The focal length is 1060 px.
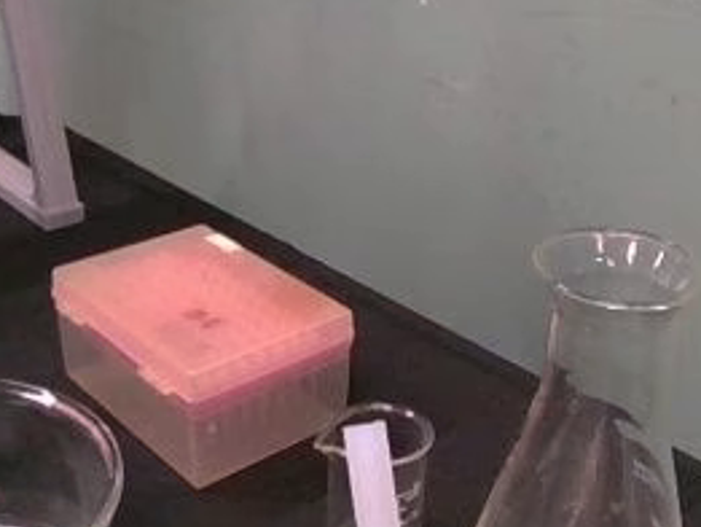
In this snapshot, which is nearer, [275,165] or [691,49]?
[691,49]

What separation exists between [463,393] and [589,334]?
0.237 meters

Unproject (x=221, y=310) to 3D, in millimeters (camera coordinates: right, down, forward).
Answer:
(-54, 20, 448)

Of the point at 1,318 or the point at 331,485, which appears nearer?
the point at 331,485

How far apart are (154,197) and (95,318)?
262 millimetres

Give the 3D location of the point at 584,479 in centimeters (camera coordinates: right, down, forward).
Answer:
(6.3, 5.8, 28.7)

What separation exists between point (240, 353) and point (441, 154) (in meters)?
0.507

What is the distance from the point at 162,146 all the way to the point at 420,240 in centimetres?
43.1

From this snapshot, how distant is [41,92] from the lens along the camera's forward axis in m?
0.632

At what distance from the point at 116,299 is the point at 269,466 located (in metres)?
0.097

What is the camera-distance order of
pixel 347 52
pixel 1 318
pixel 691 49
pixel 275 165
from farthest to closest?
pixel 275 165 > pixel 347 52 > pixel 691 49 > pixel 1 318

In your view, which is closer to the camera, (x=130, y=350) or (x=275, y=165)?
(x=130, y=350)

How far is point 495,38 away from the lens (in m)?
0.814

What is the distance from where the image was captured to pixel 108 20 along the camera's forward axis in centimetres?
126.8

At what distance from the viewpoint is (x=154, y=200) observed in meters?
0.700

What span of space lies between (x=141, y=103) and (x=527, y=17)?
613mm

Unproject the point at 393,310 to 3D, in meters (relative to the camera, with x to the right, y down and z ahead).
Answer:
(0.023, 0.025, 0.570)

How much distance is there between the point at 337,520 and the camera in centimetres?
39.2

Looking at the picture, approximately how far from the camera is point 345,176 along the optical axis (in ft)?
3.303

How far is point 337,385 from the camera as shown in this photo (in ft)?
1.506

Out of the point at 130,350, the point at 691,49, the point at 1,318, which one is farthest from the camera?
the point at 691,49

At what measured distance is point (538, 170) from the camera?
0.819 metres

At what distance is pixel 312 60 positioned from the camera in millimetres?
992
